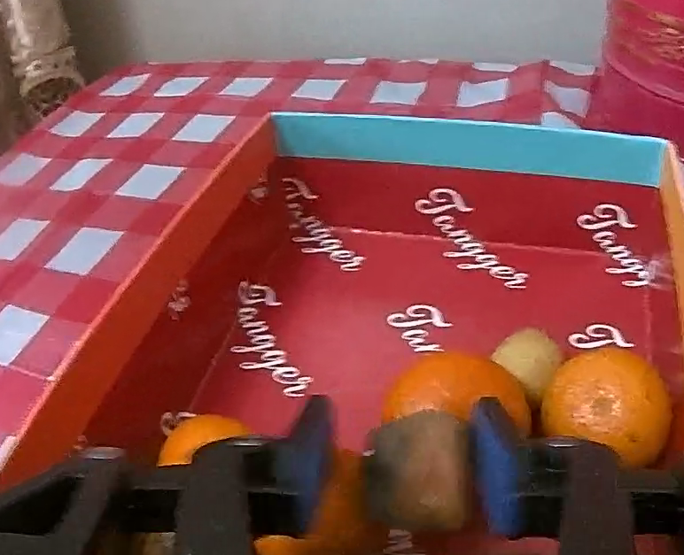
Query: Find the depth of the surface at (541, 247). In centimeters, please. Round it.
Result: 27 cm
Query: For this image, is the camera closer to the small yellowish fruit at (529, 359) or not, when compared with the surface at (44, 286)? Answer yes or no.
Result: Yes
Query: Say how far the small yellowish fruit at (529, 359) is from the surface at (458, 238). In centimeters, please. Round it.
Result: 10 cm
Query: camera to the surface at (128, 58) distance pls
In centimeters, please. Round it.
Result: 58 cm
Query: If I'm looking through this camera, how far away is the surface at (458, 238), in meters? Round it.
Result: 0.28 m
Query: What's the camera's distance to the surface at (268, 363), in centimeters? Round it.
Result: 25 cm
